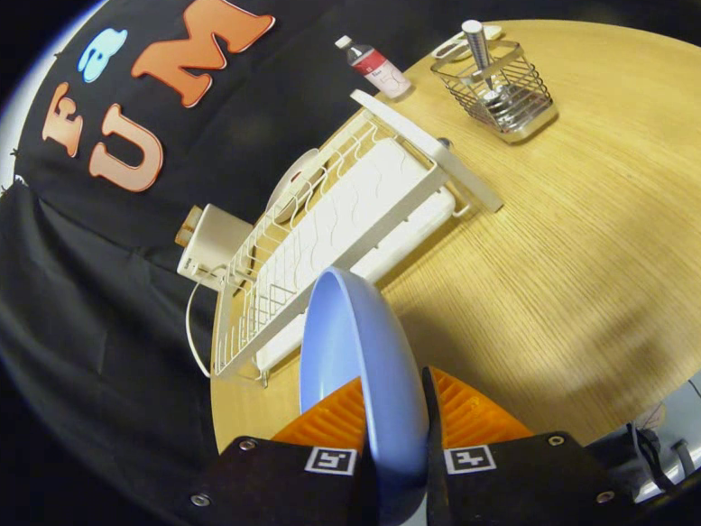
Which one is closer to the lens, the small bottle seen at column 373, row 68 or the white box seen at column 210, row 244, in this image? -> The small bottle, by the look of it.
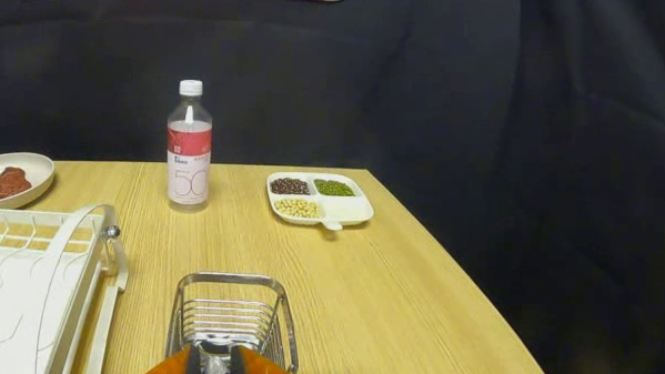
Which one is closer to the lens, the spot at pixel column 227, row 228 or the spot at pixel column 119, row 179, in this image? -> The spot at pixel column 227, row 228, by the look of it.
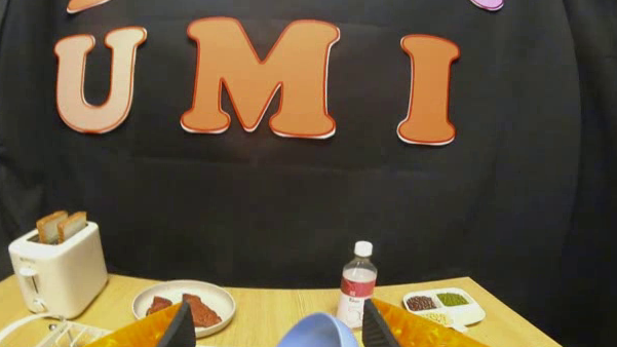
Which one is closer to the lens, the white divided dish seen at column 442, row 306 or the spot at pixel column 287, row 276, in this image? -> The white divided dish seen at column 442, row 306, by the look of it.
